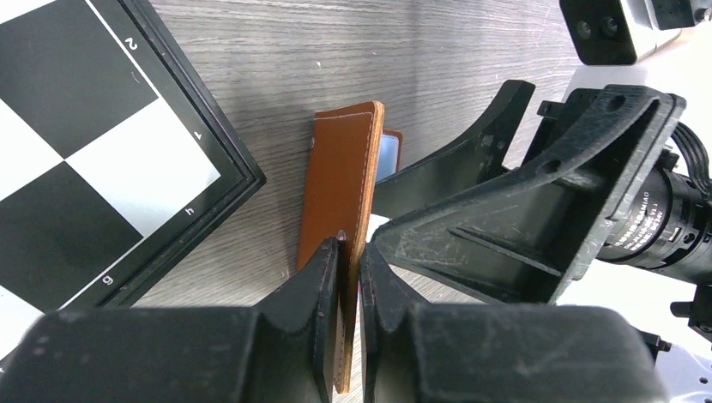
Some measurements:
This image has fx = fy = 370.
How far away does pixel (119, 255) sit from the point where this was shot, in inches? From where the picture was taken, pixel (119, 255) is about 5.0 inches away.
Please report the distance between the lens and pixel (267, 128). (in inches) Pixel (267, 128) has a depth from the camera of 7.2 inches.
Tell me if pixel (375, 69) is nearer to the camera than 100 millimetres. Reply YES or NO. NO
